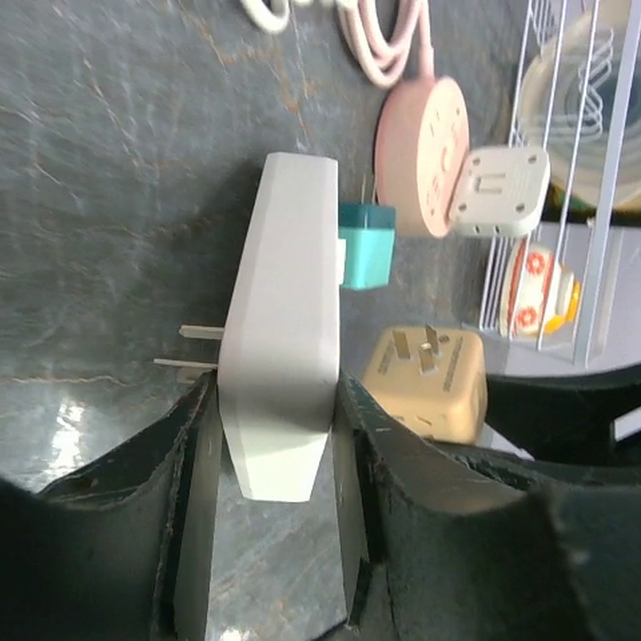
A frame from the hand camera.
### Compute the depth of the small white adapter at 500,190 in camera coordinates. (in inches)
13.3 inches from the camera.

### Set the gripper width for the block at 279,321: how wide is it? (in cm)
Something like 3.2 centimeters.

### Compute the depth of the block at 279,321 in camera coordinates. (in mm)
Depth: 147 millimeters.

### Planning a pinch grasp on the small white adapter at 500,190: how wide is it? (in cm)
Something like 5.6 centimeters.

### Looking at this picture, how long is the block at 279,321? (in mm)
I'd say 142 millimeters.

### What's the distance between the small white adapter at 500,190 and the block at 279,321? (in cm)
I get 25.4 centimeters.

